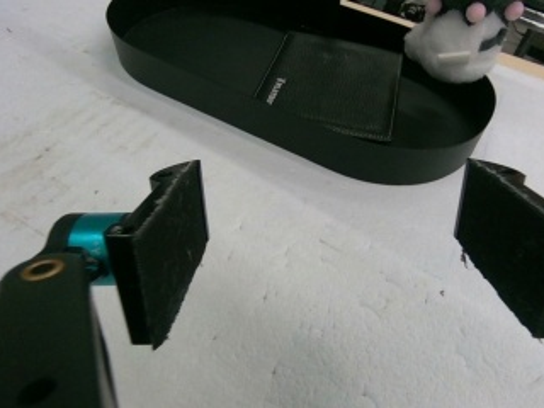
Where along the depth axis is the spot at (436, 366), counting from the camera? 6.1 in
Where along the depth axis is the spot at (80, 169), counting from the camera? 8.6 in
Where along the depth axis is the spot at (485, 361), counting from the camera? 6.1 in
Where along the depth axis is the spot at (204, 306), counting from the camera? 6.6 in
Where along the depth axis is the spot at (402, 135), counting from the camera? 9.9 in
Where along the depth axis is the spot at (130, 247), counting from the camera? 2.9 in
